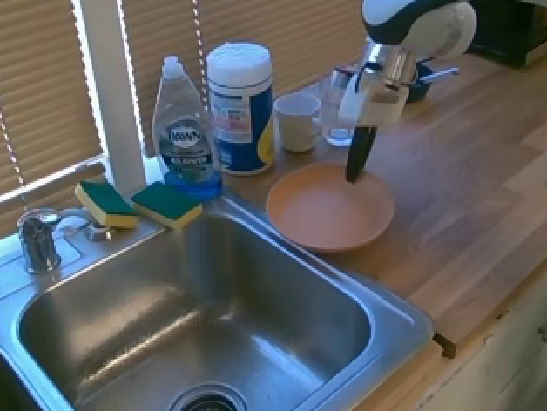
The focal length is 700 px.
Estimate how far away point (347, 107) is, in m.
1.03
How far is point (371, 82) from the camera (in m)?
1.03
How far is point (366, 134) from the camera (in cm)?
110.6
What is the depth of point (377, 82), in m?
1.05
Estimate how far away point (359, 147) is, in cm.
111.6
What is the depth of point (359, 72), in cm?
102.3
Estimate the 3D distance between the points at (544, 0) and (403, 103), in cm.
37.4
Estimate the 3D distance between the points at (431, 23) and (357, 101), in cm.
15.8
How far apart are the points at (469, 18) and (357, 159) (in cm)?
28.3
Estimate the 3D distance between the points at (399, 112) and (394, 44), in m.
0.24
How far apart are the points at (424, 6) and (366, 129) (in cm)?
25.9
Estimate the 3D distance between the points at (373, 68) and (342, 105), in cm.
7.6
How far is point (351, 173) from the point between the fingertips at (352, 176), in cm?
1.0
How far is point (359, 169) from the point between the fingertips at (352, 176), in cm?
2.1
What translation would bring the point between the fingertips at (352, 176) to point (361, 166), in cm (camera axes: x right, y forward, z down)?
1.3, -1.1, -1.8
